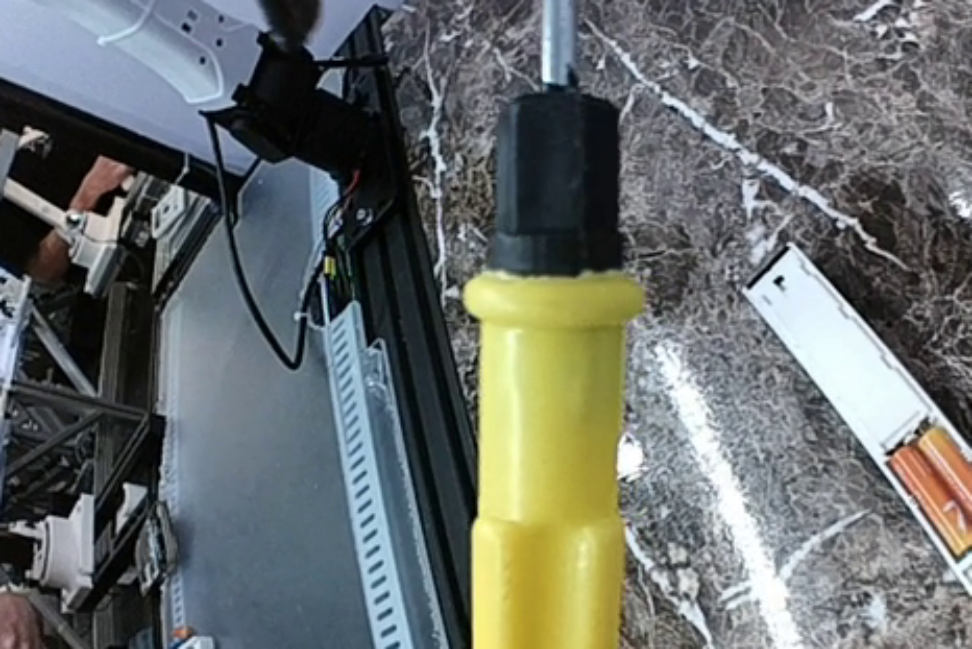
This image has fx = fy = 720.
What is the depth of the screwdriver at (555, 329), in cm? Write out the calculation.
Real size: about 1.4 cm
Endpoints: (482, 329), (624, 329)
Size in the image = 624 - 482 = 142 px
Depth = focal length * real size / size in the image = 720 * 1.4 / 142 = 7.1 cm
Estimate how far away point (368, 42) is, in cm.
68.2
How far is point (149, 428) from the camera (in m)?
0.778
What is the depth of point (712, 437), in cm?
30.2
